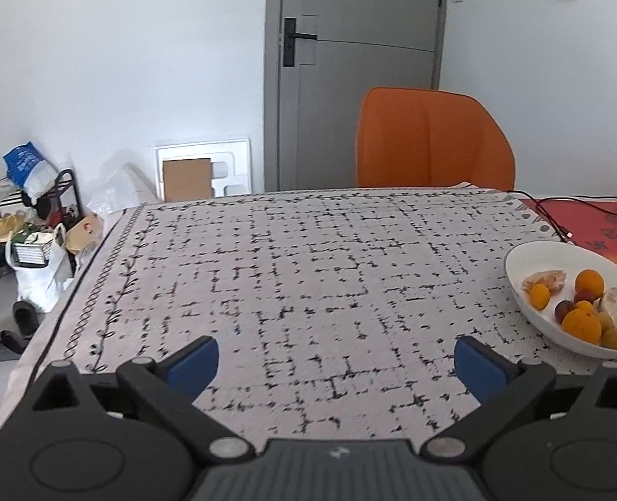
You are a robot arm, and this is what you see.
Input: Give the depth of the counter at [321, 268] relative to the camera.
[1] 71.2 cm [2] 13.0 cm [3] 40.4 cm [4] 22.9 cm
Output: [3] 40.4 cm
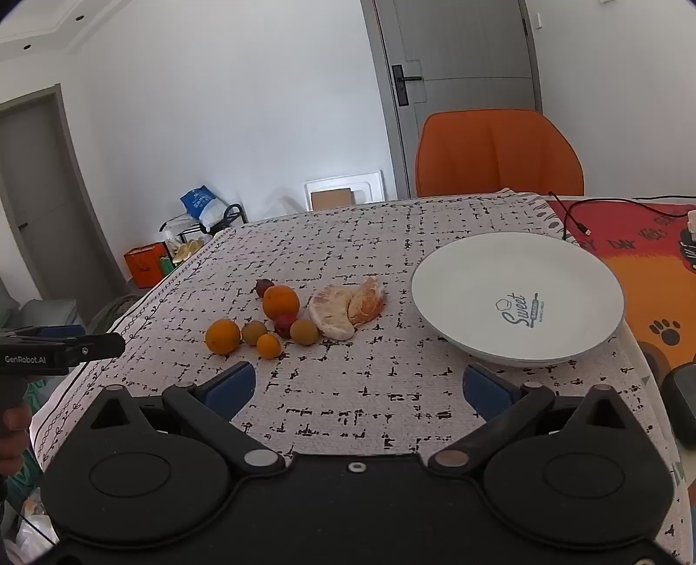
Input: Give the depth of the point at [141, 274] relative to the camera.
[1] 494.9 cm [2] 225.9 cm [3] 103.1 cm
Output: [2] 225.9 cm
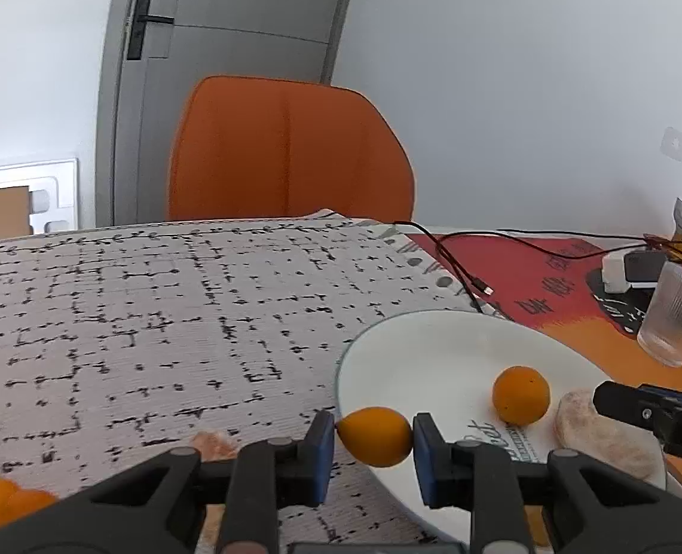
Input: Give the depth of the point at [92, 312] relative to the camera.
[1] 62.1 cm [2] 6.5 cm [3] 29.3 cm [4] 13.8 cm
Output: [3] 29.3 cm
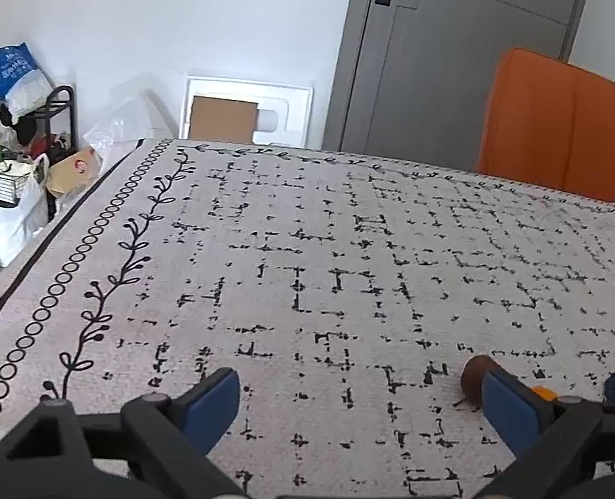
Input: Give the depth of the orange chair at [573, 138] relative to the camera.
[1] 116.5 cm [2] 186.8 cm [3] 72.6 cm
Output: [3] 72.6 cm
